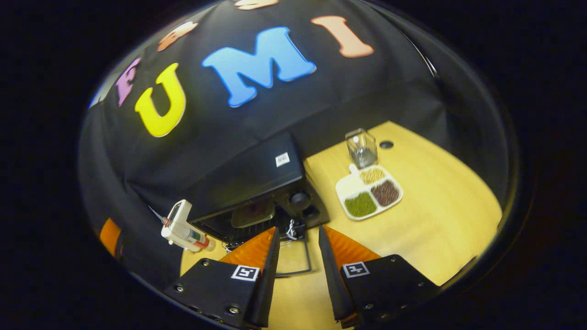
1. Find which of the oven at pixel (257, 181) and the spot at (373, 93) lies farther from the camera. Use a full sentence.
Looking at the oven at pixel (257, 181) and the spot at (373, 93), the one further back is the spot at (373, 93).
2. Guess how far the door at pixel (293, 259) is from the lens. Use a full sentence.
Looking through the camera, the door at pixel (293, 259) is about 30.6 cm away.
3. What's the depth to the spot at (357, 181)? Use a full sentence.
As far as I can tell, the spot at (357, 181) is 40.5 cm from the camera.
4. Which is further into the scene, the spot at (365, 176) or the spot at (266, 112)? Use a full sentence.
Of the spot at (365, 176) and the spot at (266, 112), the one with the larger depth is the spot at (266, 112).
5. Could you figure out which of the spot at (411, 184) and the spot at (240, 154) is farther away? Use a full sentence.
Seen from the camera, of the spot at (411, 184) and the spot at (240, 154) the further one is the spot at (240, 154).
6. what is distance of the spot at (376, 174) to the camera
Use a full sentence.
The spot at (376, 174) has a depth from the camera of 39.0 cm.
